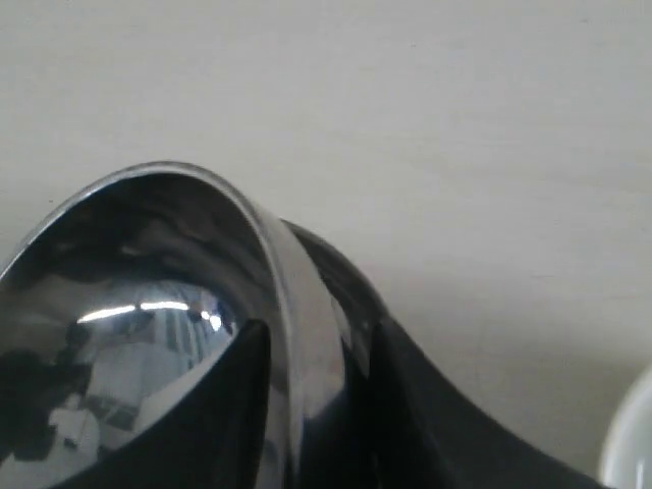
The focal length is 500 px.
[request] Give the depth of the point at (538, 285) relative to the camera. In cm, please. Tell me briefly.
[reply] In camera coordinates, the point at (538, 285) has a depth of 22.3 cm.
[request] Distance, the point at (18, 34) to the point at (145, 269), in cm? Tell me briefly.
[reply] Straight-line distance, the point at (18, 34) to the point at (145, 269): 27.8 cm.
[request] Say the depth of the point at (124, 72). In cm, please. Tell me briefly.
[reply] The range from the camera to the point at (124, 72) is 31.5 cm.
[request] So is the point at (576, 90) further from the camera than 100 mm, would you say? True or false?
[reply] true
